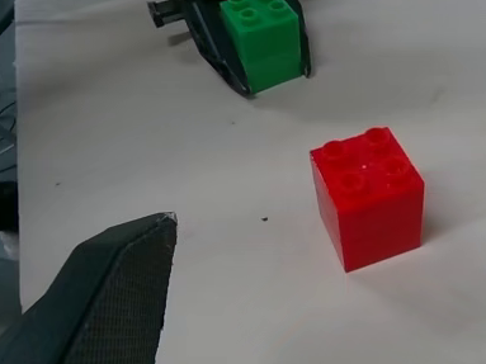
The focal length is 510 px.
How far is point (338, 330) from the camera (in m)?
0.165
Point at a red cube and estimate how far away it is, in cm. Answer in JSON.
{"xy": [368, 185], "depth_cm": 16.1}
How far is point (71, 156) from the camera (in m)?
0.245
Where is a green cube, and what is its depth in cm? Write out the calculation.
Position in the image: (262, 22)
Opposite edges: (236, 47), (299, 21)
Apparent size = sqrt((299 - 236)**2 + (47 - 21)**2) = 68 px
Real size ~ 3.3 cm
Depth = focal length * real size / apparent size = 510 * 3.3 / 68 = 24.8 cm
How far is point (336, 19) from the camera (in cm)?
30.0
